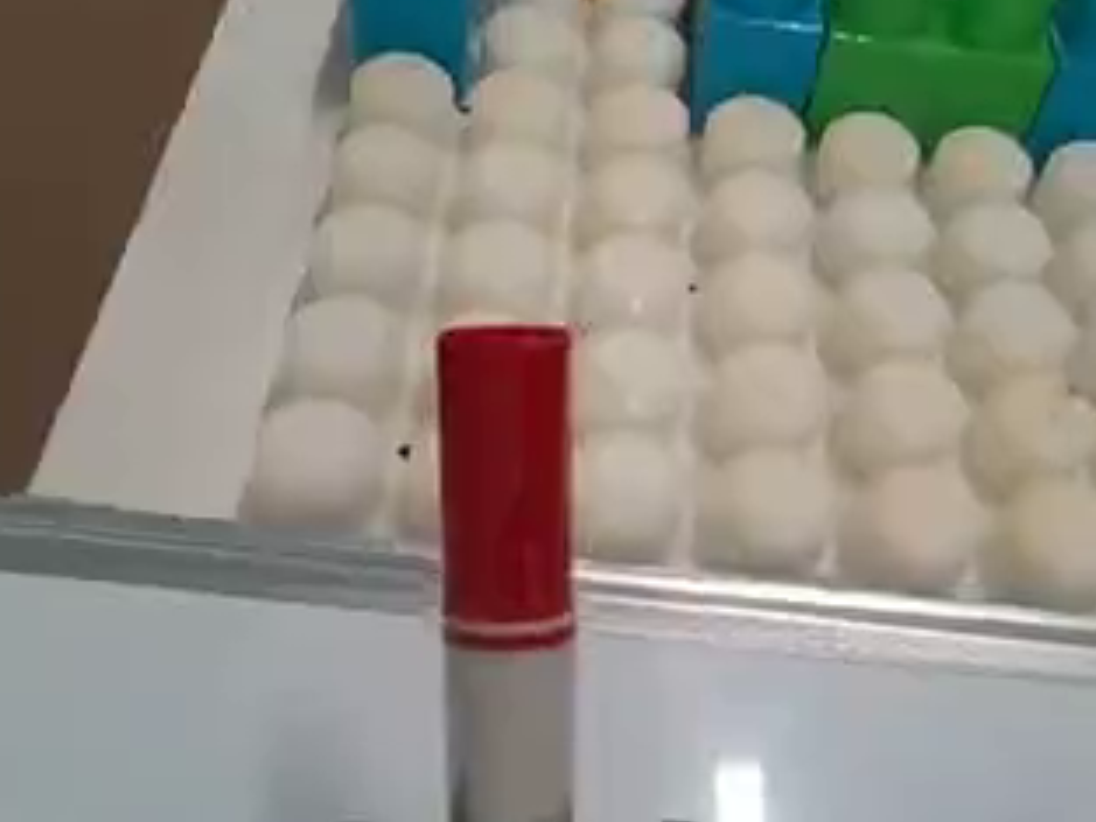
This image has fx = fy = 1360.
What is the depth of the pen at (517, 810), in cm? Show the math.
Physical size ≈ 1.2 cm
Opposite edges: (451, 812), (573, 810)
Apparent size = sqrt((573 - 451)^2 + (812 - 810)^2) = 122 px
Depth = focal length * physical size / apparent size = 1360 * 1.2 / 122 = 13.4 cm
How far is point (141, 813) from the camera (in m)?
0.234
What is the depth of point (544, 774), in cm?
13.3
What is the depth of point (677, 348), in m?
0.311
